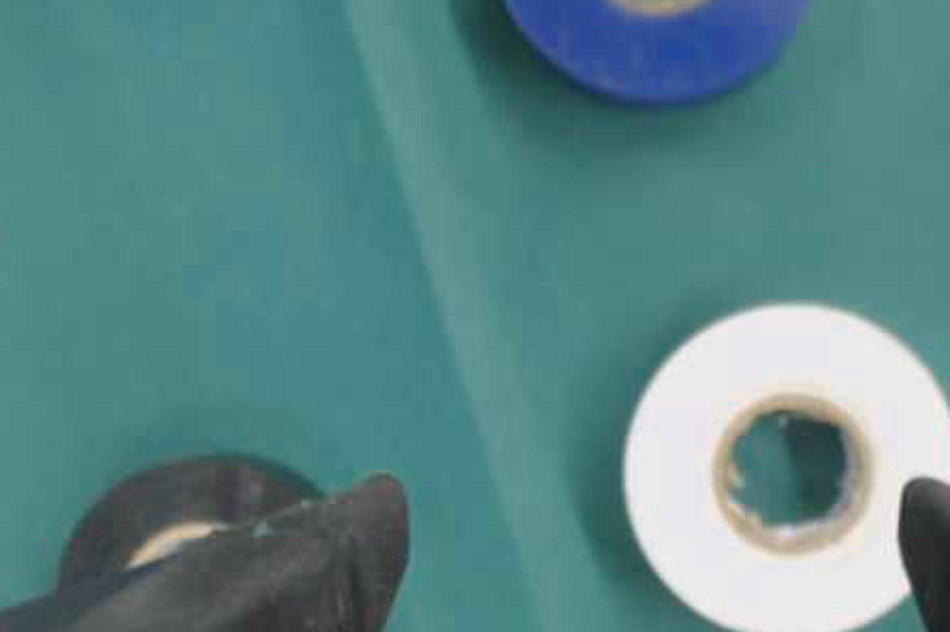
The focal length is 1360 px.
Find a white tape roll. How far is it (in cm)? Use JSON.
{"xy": [810, 581], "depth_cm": 31.5}
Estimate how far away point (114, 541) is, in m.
0.314
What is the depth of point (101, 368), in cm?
32.9
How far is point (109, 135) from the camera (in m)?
0.325
